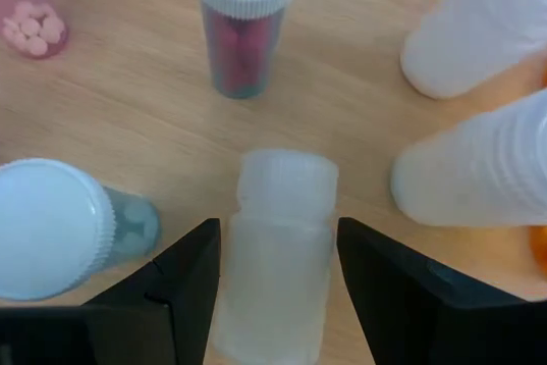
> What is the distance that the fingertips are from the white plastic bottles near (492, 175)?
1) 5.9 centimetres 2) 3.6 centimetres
1
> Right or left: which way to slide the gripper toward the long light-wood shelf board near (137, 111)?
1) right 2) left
2
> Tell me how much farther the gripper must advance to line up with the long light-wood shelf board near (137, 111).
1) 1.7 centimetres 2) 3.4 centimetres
2
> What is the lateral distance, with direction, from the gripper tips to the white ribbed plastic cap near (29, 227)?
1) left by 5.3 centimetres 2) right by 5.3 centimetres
1
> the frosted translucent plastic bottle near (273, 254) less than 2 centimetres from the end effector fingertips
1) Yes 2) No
1
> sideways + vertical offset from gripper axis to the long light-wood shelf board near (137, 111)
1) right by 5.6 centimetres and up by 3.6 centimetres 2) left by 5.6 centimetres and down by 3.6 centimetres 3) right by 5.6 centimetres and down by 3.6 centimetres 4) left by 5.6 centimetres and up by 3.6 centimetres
4
